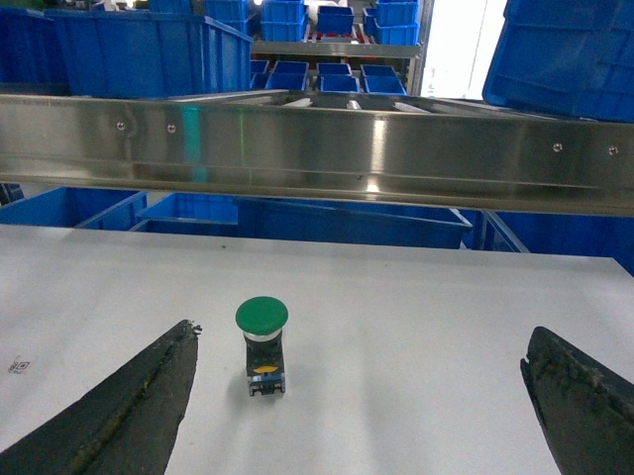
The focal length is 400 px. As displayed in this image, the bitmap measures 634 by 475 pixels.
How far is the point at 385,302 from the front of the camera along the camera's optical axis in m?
0.427

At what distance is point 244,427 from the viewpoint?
0.958ft

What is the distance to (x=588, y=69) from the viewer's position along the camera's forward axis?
0.481m

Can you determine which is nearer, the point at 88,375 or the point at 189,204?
the point at 88,375

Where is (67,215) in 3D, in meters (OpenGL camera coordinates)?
(-0.965, 0.125, -1.478)

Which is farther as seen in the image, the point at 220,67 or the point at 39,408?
the point at 220,67

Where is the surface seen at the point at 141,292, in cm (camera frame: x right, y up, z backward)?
(-19.8, -4.7, -42.4)

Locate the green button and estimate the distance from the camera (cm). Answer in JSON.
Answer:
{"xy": [263, 346], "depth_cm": 28.6}

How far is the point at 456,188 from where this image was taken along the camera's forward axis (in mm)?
446

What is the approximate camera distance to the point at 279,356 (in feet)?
0.979

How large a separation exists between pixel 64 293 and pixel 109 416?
0.427m

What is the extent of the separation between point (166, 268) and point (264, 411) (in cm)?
23.2

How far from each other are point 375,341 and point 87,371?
25.1 centimetres

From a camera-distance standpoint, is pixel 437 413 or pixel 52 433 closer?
pixel 52 433

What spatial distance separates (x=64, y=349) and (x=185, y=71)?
0.724m

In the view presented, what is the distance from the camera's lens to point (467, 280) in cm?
47.0

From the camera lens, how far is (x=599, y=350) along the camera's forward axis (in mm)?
380

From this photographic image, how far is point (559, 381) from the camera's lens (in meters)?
0.087
